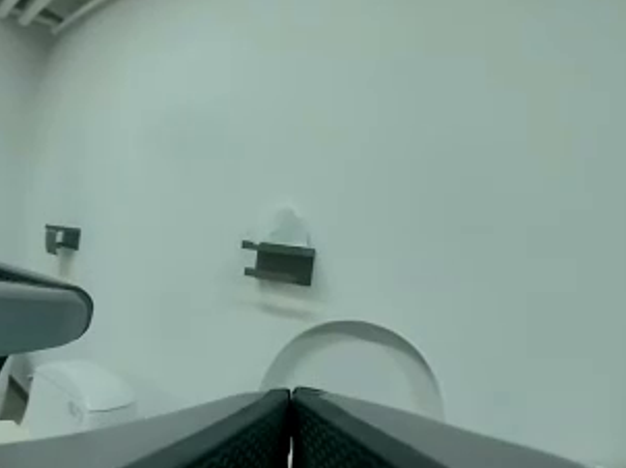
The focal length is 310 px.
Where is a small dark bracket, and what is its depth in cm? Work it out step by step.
Position in the image: (287, 264)
Edge pixels: (256, 260), (311, 267)
Span in the image = sqrt((311 - 256)^2 + (267 - 260)^2) = 55 px
True span ≈ 15.3 cm
Distance = focal length * true span / span in the image = 310 * 15.3 / 55 = 86.2 cm
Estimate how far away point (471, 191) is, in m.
0.676
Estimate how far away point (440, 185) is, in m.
0.708
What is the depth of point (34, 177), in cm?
163.2
